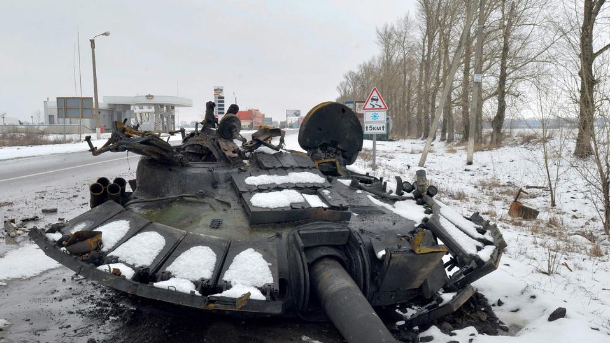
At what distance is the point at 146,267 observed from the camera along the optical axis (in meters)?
3.35

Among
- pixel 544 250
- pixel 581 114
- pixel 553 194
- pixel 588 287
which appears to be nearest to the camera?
pixel 588 287

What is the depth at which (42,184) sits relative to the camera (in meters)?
11.5

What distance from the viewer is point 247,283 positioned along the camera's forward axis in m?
3.18

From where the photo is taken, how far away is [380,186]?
533cm

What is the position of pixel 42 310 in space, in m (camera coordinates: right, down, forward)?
(-2.35, 1.25, 4.21)

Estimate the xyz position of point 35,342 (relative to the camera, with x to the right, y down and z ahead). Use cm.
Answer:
(-204, 130, 356)

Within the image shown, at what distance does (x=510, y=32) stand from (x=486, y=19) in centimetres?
144

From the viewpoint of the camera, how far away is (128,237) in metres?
3.76

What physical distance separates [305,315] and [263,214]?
2.89 feet

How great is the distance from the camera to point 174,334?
375cm

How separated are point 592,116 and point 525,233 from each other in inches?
90.2

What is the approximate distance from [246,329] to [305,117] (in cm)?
275

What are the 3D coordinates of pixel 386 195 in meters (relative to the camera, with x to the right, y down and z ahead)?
(0.89, 0.26, 5.09)

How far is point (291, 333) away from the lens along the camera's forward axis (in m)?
3.82

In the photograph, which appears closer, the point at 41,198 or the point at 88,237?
the point at 88,237

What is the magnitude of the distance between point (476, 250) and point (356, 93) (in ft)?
208

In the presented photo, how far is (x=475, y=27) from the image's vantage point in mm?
25515

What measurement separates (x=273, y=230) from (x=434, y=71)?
3650 cm

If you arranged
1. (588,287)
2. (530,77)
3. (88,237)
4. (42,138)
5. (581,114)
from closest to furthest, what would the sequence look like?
(88,237), (588,287), (581,114), (530,77), (42,138)

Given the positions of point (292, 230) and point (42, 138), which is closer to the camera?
point (292, 230)

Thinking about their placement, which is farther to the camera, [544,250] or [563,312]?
[544,250]

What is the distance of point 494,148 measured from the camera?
2280 centimetres
